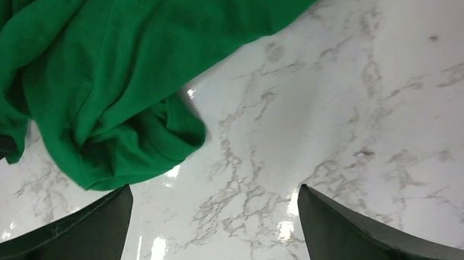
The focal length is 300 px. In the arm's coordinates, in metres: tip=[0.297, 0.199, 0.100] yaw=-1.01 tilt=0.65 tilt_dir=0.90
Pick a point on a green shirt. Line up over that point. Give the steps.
Green shirt: at (86, 53)
Where the gripper would land: (242, 151)
Gap right in the picture ≈ -0.103 m
Gap up in the picture ≈ 0.073 m
Picture right, in the arm's axes = (cos(yaw), sin(yaw)) = (cos(-1.01), sin(-1.01)) = (0.532, -0.847)
Picture up, in the arm's axes = (-sin(yaw), cos(yaw)) = (0.847, 0.532)
Move = gap right * picture right + gap up * picture up = -0.103 * (0.532, -0.847) + 0.073 * (0.847, 0.532) = (0.007, 0.126) m
Goal = tip + move = (0.297, 0.199) + (0.007, 0.126) = (0.304, 0.325) m
Length of the move = sqrt(0.007^2 + 0.126^2) = 0.126 m
Lined up before moving (within 0.02 m)? 0.126 >= 0.02, so no
